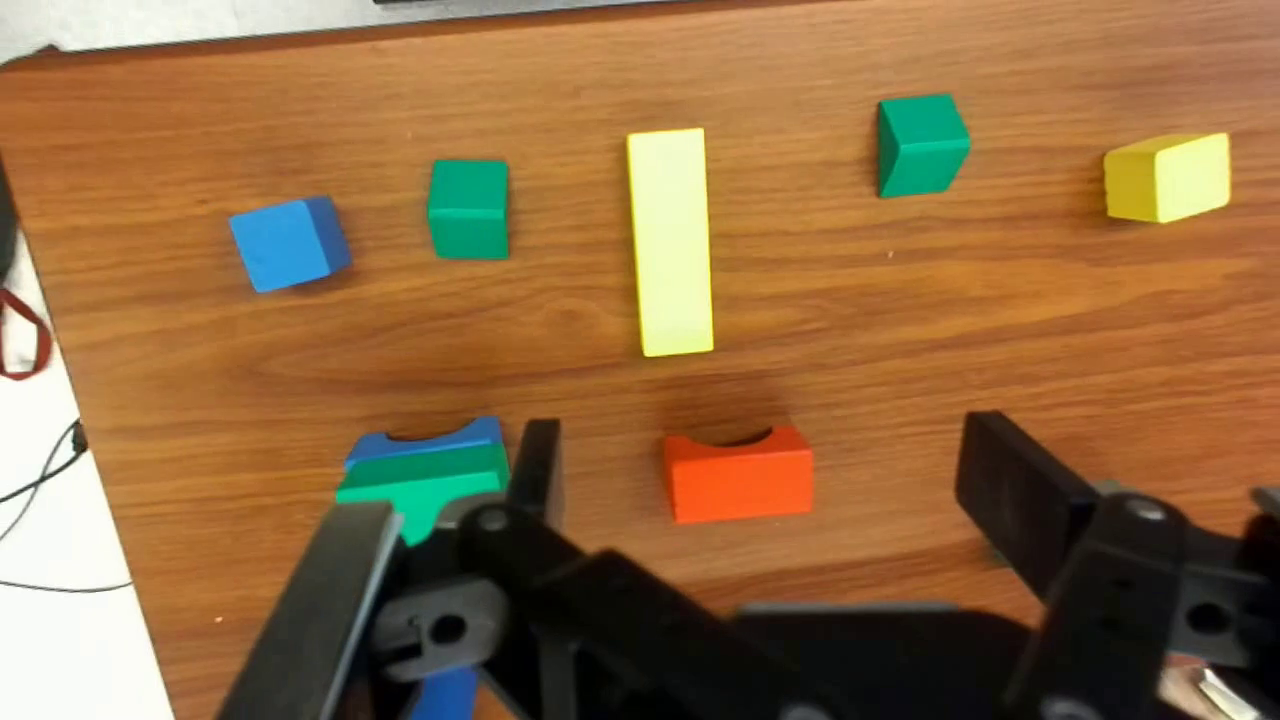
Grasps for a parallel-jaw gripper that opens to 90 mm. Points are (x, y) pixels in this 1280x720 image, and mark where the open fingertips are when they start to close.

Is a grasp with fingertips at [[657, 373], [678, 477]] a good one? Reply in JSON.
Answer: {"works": false, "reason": "finger_hits_object"}

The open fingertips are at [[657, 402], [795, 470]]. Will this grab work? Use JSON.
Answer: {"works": false, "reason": "finger_hits_object"}

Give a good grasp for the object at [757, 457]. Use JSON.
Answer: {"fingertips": [[723, 390], [735, 537]]}

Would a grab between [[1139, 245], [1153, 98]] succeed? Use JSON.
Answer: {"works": true}

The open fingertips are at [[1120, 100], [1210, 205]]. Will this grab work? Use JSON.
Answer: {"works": true}

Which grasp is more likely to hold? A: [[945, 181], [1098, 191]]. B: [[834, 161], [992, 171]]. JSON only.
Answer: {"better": "B", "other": "finger_hits_object"}

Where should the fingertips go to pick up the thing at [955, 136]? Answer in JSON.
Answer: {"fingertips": [[855, 152], [977, 140]]}

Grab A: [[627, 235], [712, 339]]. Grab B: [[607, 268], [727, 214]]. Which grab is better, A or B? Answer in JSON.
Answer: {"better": "B", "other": "finger_hits_object"}

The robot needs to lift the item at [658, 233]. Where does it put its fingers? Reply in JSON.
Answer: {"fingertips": [[606, 248], [728, 238]]}

